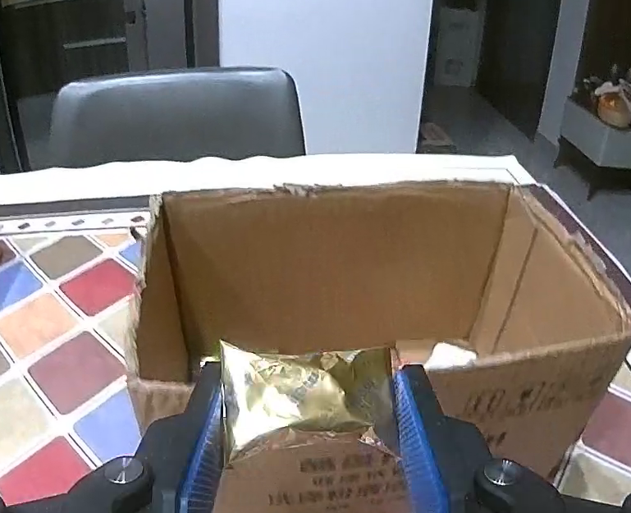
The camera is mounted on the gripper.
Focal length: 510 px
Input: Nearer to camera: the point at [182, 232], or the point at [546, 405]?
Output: point at [546, 405]
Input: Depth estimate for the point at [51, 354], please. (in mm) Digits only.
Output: 368
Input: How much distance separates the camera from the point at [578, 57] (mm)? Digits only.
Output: 2133
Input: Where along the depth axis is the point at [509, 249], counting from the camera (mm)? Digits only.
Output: 322
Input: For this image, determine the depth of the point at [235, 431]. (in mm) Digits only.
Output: 106
